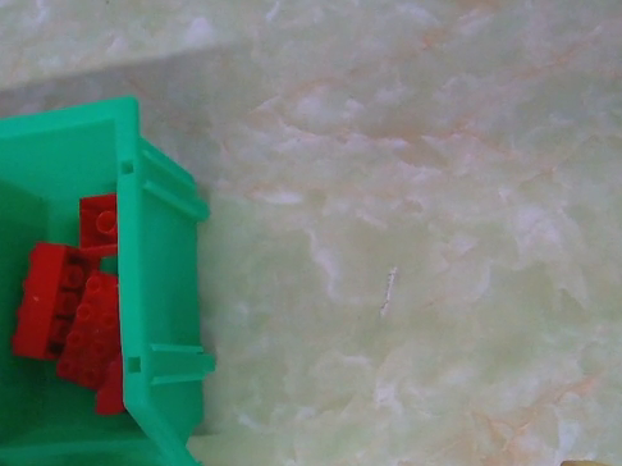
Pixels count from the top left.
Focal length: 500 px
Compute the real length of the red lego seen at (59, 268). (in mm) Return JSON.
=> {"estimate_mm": 64}
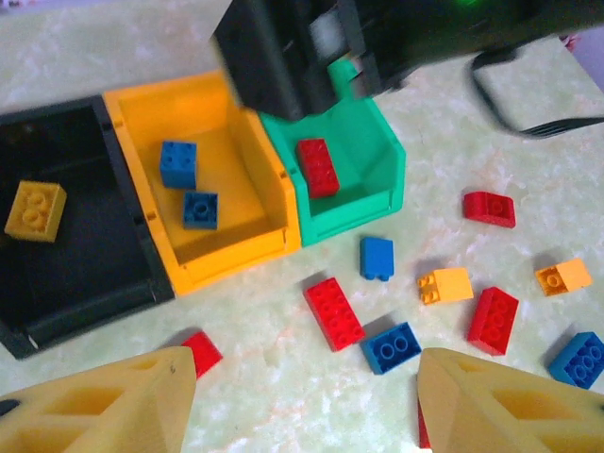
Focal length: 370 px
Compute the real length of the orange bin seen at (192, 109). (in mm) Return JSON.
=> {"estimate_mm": 182}
